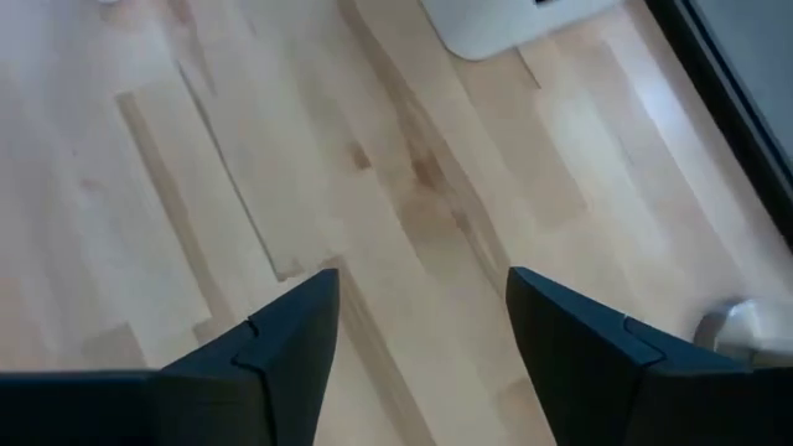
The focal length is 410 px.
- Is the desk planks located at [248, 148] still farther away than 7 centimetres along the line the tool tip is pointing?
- yes
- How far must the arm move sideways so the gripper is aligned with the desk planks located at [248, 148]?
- The sideways correction needed to align the end effector with the desk planks located at [248, 148] is 10.7 centimetres left.
